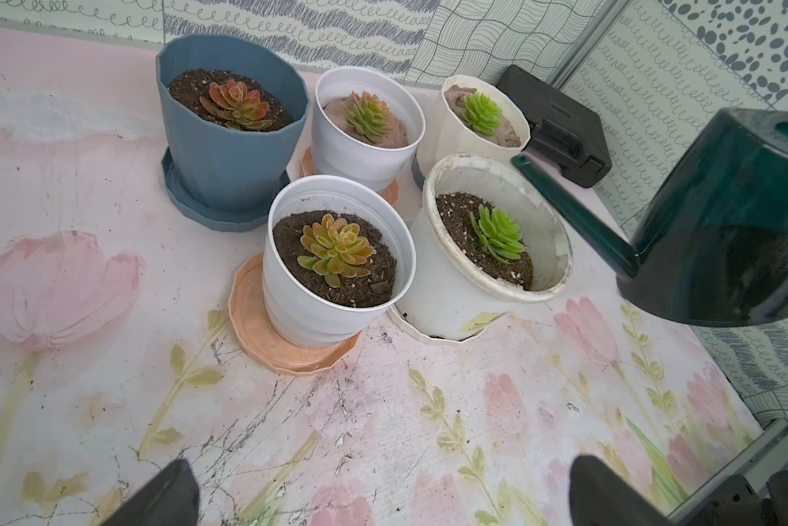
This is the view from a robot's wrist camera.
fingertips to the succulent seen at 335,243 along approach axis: 23.2 cm
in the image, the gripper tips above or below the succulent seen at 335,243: Below
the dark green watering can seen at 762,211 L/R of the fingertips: Right
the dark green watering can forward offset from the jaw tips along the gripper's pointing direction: 19.2 cm
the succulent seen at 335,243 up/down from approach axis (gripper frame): Down 4.7 cm
